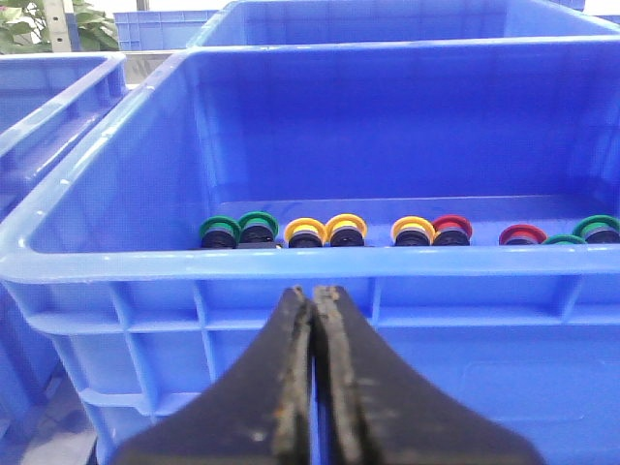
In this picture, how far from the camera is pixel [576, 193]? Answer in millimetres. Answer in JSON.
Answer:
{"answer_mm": 506}
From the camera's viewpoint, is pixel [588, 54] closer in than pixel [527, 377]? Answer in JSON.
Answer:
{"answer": false}
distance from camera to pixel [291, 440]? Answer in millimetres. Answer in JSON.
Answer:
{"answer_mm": 61}
